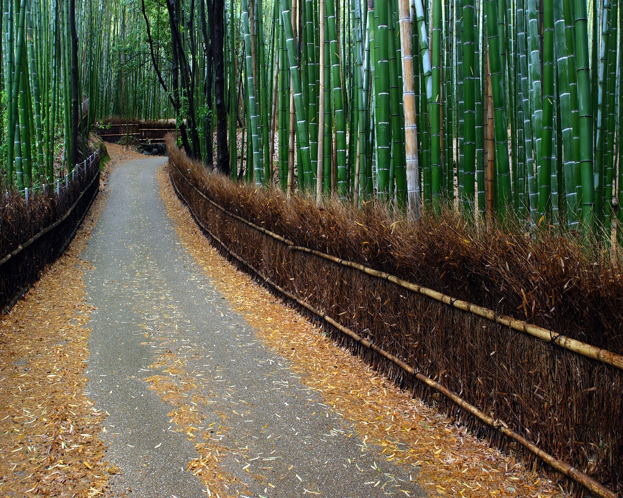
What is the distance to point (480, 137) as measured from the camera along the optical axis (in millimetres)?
3357

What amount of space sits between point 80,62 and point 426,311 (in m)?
14.1

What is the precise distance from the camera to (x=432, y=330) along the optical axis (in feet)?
9.48

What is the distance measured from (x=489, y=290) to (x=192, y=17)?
11.6 meters

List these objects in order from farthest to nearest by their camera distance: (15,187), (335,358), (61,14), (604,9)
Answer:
1. (61,14)
2. (15,187)
3. (335,358)
4. (604,9)

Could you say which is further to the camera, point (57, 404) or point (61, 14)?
point (61, 14)

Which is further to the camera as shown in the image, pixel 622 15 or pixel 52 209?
pixel 52 209

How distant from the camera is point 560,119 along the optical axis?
2.82 meters

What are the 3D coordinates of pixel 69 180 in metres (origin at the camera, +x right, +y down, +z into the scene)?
(-3.67, -1.04, 8.67)

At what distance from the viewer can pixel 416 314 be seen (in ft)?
9.92

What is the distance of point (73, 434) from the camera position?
2633 mm

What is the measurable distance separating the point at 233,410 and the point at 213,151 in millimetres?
12891

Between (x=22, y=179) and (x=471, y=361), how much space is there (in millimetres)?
6640

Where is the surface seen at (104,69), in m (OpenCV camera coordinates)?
(-7.14, -6.20, 19.75)

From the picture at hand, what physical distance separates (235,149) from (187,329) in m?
5.40

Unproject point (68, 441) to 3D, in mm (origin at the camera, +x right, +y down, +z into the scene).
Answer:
(-1086, 862, 2559)

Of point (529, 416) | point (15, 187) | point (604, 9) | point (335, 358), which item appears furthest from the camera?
point (15, 187)

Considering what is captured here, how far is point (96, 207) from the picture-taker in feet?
36.7

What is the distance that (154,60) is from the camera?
15.1 meters

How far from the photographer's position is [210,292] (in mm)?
5594

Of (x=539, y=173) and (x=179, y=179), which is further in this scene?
(x=179, y=179)

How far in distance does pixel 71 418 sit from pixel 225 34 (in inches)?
347

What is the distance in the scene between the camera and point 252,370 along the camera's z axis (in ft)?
11.8
